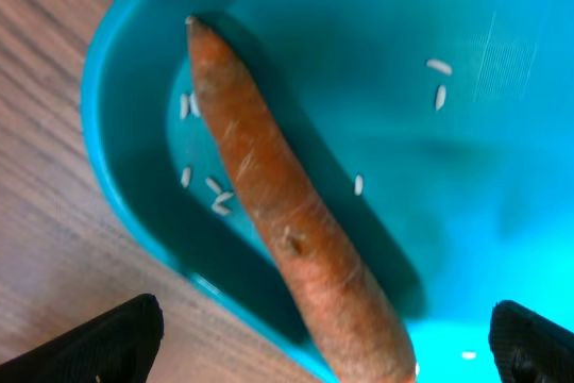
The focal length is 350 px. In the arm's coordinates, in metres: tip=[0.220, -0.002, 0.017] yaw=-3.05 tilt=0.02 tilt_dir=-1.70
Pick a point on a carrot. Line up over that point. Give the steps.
Carrot: pixel (353, 323)
Going straight down, the gripper lands at: (323, 301)
Error right in the picture ≈ 0.009 m
Error up in the picture ≈ -0.008 m
Picture right, in the arm's axes = (cos(yaw), sin(yaw)) = (cos(-3.05), sin(-3.05)) = (-0.996, -0.091)
Picture up, in the arm's axes = (-sin(yaw), cos(yaw)) = (0.091, -0.996)
Move = error right * picture right + error up * picture up = 0.009 * (-0.996, -0.091) + (-0.008) * (0.091, -0.996) = (-0.010, 0.007) m
Target = tip + move = (0.220, -0.002) + (-0.010, 0.007) = (0.210, 0.005) m
Distance to move = sqrt((-0.010)^2 + 0.007^2) = 0.012 m
Already lined up (within 0.02 m)? 0.012 < 0.02, so yes
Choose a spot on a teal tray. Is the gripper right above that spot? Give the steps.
Teal tray: pixel (509, 211)
Going straight down, the gripper lands at: (323, 301)
Error right in the picture ≈ 0.061 m
Error up in the picture ≈ 0.019 m
Picture right, in the arm's axes = (cos(yaw), sin(yaw)) = (cos(-3.05), sin(-3.05)) = (-0.996, -0.091)
Picture up, in the arm's axes = (-sin(yaw), cos(yaw)) = (0.091, -0.996)
Move = error right * picture right + error up * picture up = 0.061 * (-0.996, -0.091) + 0.019 * (0.091, -0.996) = (-0.059, -0.024) m
Target = tip + move = (0.220, -0.002) + (-0.059, -0.024) = (0.161, -0.026) m
Distance to move = sqrt((-0.059)^2 + (-0.024)^2) = 0.064 m
Lined up (within 0.02 m)? 0.064 >= 0.02, so no
